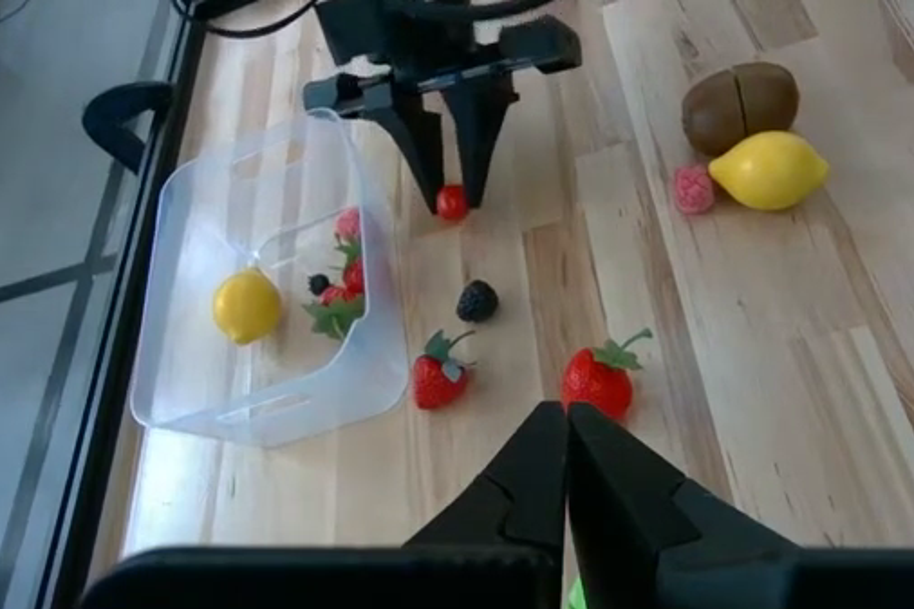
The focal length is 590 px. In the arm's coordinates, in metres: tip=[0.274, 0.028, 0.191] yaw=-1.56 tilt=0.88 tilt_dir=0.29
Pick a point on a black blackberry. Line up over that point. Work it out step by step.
Black blackberry: at (477, 304)
Spot straight below the gripper: (674, 555)
Offset right in the picture ≈ -0.096 m
Offset up in the picture ≈ 0.142 m
Picture right, in the arm's axes = (cos(yaw), sin(yaw)) = (cos(-1.56), sin(-1.56)) = (0.011, -1.000)
Picture up, in the arm's axes = (-sin(yaw), cos(yaw)) = (1.000, 0.011)
Move = offset right · picture right + offset up · picture up = -0.096 · (0.011, -1.000) + 0.142 · (1.000, 0.011) = (0.141, 0.098) m
Goal = tip + move = (0.274, 0.028) + (0.141, 0.098) = (0.415, 0.126) m
Length of the move = √(0.141² + 0.098²) = 0.172 m
Lined up before the move (within 0.02 m)? 0.172 ≥ 0.02, so no
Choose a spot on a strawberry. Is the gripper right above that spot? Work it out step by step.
Strawberry: at (595, 382)
Spot straight below the gripper: (674, 555)
Offset right in the picture ≈ -0.027 m
Offset up in the picture ≈ 0.079 m
Picture right, in the arm's axes = (cos(yaw), sin(yaw)) = (cos(-1.56), sin(-1.56)) = (0.011, -1.000)
Picture up, in the arm's axes = (-sin(yaw), cos(yaw)) = (1.000, 0.011)
Move = offset right · picture right + offset up · picture up = -0.027 · (0.011, -1.000) + 0.079 · (1.000, 0.011) = (0.079, 0.028) m
Goal = tip + move = (0.274, 0.028) + (0.079, 0.028) = (0.353, 0.056) m
Length of the move = √(0.079² + 0.028²) = 0.084 m
Lined up (within 0.02 m)? 0.084 ≥ 0.02, so no
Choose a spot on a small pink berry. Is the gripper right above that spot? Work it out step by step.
Small pink berry: at (690, 179)
Spot straight below the gripper: (674, 555)
Offset right in the picture ≈ 0.035 m
Offset up in the picture ≈ 0.204 m
Picture right, in the arm's axes = (cos(yaw), sin(yaw)) = (cos(-1.56), sin(-1.56)) = (0.011, -1.000)
Picture up, in the arm's axes = (-sin(yaw), cos(yaw)) = (1.000, 0.011)
Move = offset right · picture right + offset up · picture up = 0.035 · (0.011, -1.000) + 0.204 · (1.000, 0.011) = (0.204, -0.033) m
Goal = tip + move = (0.274, 0.028) + (0.204, -0.033) = (0.478, -0.005) m
Length of the move = √(0.204² + (-0.033)²) = 0.207 m
Lined up (within 0.02 m)? 0.207 ≥ 0.02, so no
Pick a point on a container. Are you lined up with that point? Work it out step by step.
Container: at (253, 201)
Spot straight below the gripper: (674, 555)
Offset right in the picture ≈ -0.299 m
Offset up in the picture ≈ 0.277 m
Picture right, in the arm's axes = (cos(yaw), sin(yaw)) = (cos(-1.56), sin(-1.56)) = (0.011, -1.000)
Picture up, in the arm's axes = (-sin(yaw), cos(yaw)) = (1.000, 0.011)
Move = offset right · picture right + offset up · picture up = -0.299 · (0.011, -1.000) + 0.277 · (1.000, 0.011) = (0.274, 0.302) m
Goal = tip + move = (0.274, 0.028) + (0.274, 0.302) = (0.548, 0.330) m
Length of the move = √(0.274² + 0.302²) = 0.408 m
Lined up (within 0.02 m)? 0.408 ≥ 0.02, so no
